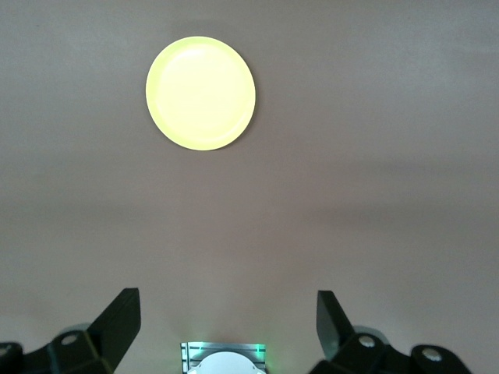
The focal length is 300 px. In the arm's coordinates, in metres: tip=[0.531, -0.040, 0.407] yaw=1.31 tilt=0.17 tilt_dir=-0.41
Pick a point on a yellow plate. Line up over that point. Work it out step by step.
Yellow plate: pixel (199, 86)
Spot straight below the gripper: (249, 158)
Offset right in the picture ≈ -0.083 m
Offset up in the picture ≈ 0.128 m
Picture right, in the arm's axes = (cos(yaw), sin(yaw)) = (cos(1.31), sin(1.31)) = (0.258, 0.966)
Picture up, in the arm's axes = (-sin(yaw), cos(yaw)) = (-0.966, 0.258)
Move = offset right · picture right + offset up · picture up = -0.083 · (0.258, 0.966) + 0.128 · (-0.966, 0.258) = (-0.145, -0.047) m
Target = tip + move = (0.531, -0.040) + (-0.145, -0.047) = (0.386, -0.087) m
Length of the move = √((-0.145)² + (-0.047)²) = 0.152 m
Lined up to begin with (within 0.02 m)? 0.152 ≥ 0.02, so no
